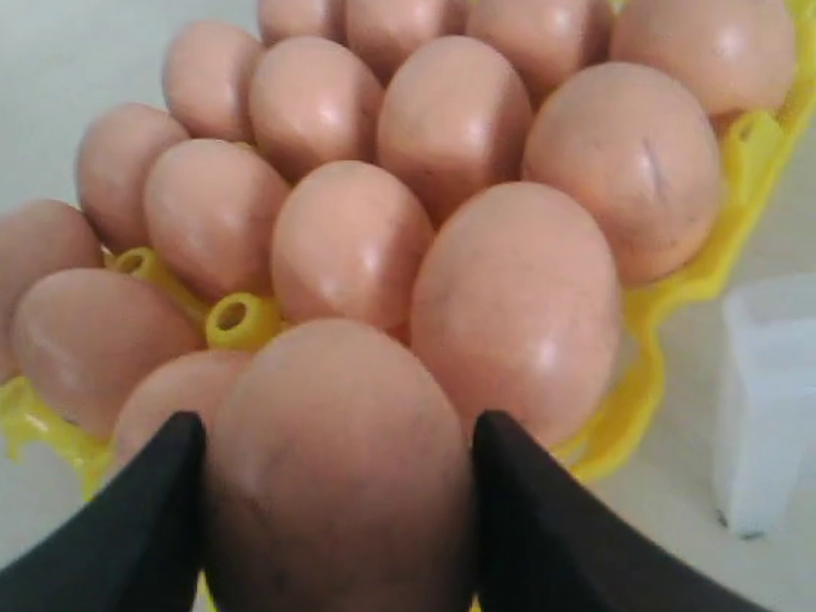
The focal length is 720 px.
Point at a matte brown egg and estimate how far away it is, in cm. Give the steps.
Pixel: (91, 330)
Edges: (38, 391), (150, 285)
Span in pixels = √((150 − 38)² + (391 − 285)²) = 154 px
Actual span ≈ 3.8 cm
Depth = focal length × actual span ÷ span in pixels = 720 × 3.8 ÷ 154 = 17.8 cm
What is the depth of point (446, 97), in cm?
18.4
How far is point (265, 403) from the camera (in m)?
0.096
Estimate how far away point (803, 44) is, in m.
0.201
